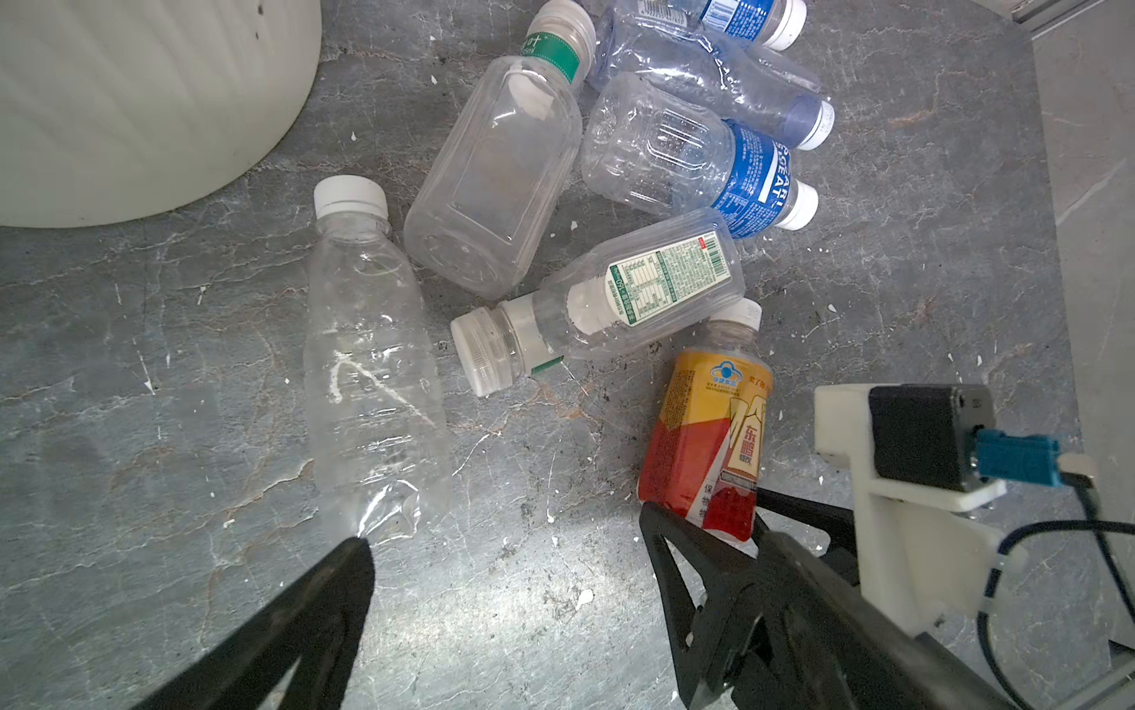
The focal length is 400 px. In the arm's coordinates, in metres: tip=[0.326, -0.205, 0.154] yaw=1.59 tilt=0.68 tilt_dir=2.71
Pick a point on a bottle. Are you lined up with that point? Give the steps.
Bottle: pixel (482, 208)
Spot straight below the gripper: (480, 468)
Gap right in the picture ≈ -0.011 m
Gap up in the picture ≈ 0.115 m
Picture right, in the arm's axes = (cos(yaw), sin(yaw)) = (cos(1.59), sin(1.59)) = (-0.019, 1.000)
Picture up, in the arm's axes = (-sin(yaw), cos(yaw)) = (-1.000, -0.019)
Move = gap right × picture right + gap up × picture up = -0.011 × (-0.019, 1.000) + 0.115 × (-1.000, -0.019) = (-0.115, -0.013) m
New position = tip + move = (0.326, -0.205) + (-0.115, -0.013) = (0.211, -0.218) m
Distance to move = √((-0.115)² + (-0.013)²) = 0.116 m
Lined up (within 0.02 m)? 0.116 ≥ 0.02, so no
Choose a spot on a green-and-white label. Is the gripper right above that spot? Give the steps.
Green-and-white label: pixel (664, 277)
Spot straight below the gripper: (480, 468)
Gap right in the picture ≈ 0.083 m
Gap up in the picture ≈ 0.094 m
Picture right, in the arm's axes = (cos(yaw), sin(yaw)) = (cos(1.59), sin(1.59)) = (-0.019, 1.000)
Picture up, in the arm's axes = (-sin(yaw), cos(yaw)) = (-1.000, -0.019)
Move = gap right × picture right + gap up × picture up = 0.083 × (-0.019, 1.000) + 0.094 × (-1.000, -0.019) = (-0.096, 0.081) m
New position = tip + move = (0.326, -0.205) + (-0.096, 0.081) = (0.230, -0.124) m
Distance to move = √((-0.096)² + 0.081²) = 0.126 m
Lined up (within 0.02 m)? 0.126 ≥ 0.02, so no
